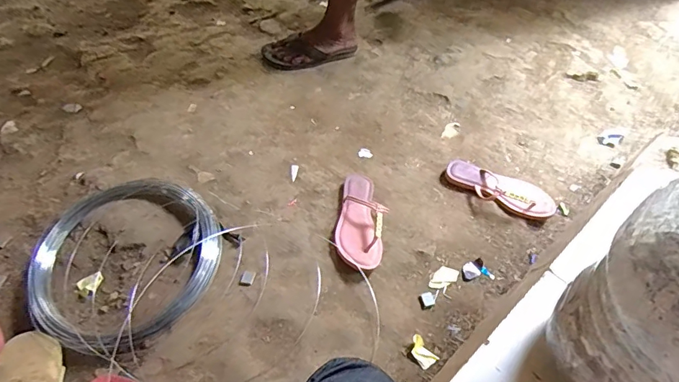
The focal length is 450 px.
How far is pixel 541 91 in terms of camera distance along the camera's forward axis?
1.129 m

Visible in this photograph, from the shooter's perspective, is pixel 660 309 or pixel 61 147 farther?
pixel 61 147

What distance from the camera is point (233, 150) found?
988mm

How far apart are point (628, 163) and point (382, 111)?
0.566 metres

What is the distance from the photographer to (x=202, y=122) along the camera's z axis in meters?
1.032

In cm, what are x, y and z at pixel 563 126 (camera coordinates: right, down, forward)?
(54.0, -15.6, 107.4)

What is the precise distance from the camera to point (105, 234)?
862 millimetres

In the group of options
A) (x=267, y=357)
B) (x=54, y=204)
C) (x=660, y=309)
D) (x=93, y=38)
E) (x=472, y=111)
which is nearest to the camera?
(x=660, y=309)

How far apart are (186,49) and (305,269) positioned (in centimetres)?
72.1

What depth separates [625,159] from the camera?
40.56 inches

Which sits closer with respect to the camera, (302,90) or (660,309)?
(660,309)

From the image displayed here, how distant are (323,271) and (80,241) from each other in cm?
47.1

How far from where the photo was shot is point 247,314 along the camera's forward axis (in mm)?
760

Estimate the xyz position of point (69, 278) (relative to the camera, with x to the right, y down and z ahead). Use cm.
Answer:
(-49.9, 16.1, 82.2)

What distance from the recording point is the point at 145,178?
92.9 cm

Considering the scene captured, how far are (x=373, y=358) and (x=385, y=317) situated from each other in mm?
76

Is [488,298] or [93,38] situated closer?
[488,298]

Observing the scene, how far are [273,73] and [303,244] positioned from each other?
521mm

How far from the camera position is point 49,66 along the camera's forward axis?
3.831 feet

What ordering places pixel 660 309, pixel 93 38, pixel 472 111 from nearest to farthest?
pixel 660 309, pixel 472 111, pixel 93 38

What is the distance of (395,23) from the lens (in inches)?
50.17

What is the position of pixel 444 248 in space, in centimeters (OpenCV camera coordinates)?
(20.2, 11.1, 86.0)

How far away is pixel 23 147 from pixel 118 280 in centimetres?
44.7
